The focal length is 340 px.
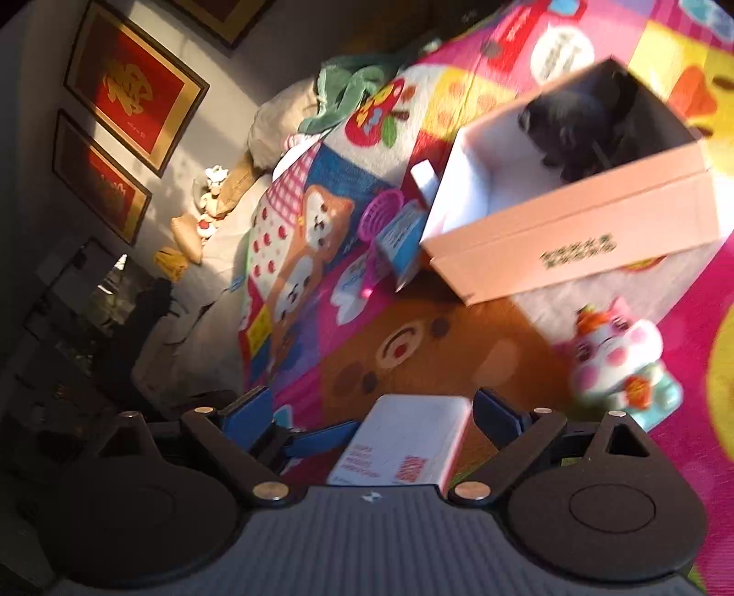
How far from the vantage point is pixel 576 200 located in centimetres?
15.6

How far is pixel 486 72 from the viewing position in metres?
0.318

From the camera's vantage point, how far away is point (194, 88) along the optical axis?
118.6 centimetres

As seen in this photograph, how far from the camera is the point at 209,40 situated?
1002 mm

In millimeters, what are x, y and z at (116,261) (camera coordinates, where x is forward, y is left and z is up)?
(2316, 2193, 417)

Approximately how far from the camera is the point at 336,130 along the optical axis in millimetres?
525

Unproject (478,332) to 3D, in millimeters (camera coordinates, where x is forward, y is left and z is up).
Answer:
(239, -77, -16)

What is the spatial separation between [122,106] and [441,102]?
6.301 ft

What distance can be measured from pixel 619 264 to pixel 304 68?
1.319 meters

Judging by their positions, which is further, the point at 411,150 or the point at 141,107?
the point at 141,107

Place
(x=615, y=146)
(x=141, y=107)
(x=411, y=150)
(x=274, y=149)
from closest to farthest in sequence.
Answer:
(x=615, y=146)
(x=411, y=150)
(x=274, y=149)
(x=141, y=107)

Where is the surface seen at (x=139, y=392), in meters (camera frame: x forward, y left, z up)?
(1.709, 1.432, -0.509)

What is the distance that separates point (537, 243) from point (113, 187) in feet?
8.358

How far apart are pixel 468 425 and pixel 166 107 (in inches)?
74.12

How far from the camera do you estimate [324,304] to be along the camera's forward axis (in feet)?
1.530

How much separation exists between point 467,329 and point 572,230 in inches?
4.26

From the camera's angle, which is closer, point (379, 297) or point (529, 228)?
point (529, 228)

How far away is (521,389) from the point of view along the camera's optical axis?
0.605 feet

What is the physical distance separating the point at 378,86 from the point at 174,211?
1.592 metres

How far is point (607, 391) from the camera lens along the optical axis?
117mm

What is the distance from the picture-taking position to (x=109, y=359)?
6.168 feet

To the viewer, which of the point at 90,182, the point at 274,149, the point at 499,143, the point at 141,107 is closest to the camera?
the point at 499,143

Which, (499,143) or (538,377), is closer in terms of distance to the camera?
(538,377)
